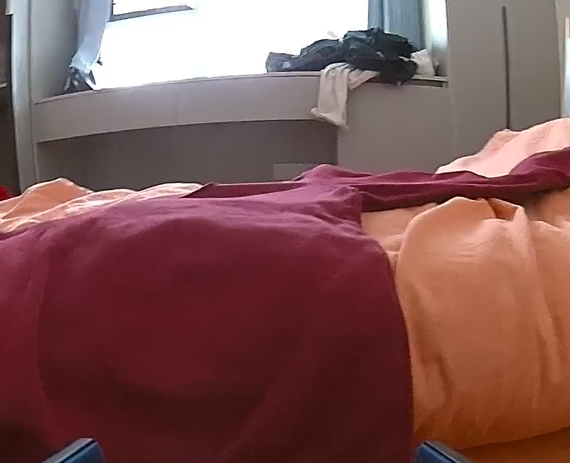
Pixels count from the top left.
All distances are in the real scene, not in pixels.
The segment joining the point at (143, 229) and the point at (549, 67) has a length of 215.7 centimeters.
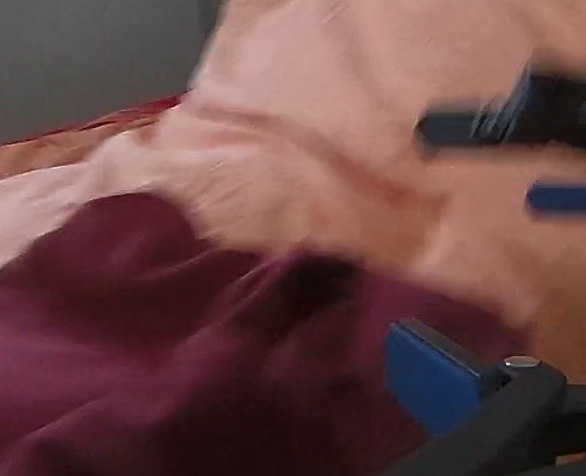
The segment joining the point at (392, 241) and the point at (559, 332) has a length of 12.7 centimeters.
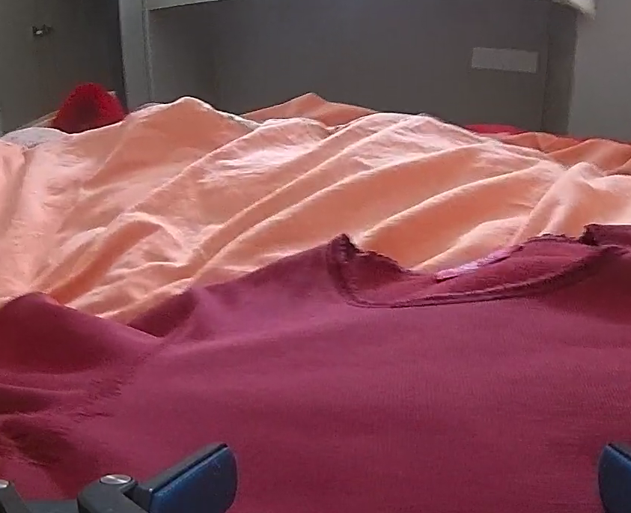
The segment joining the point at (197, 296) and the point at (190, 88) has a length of 190.4 centimeters.
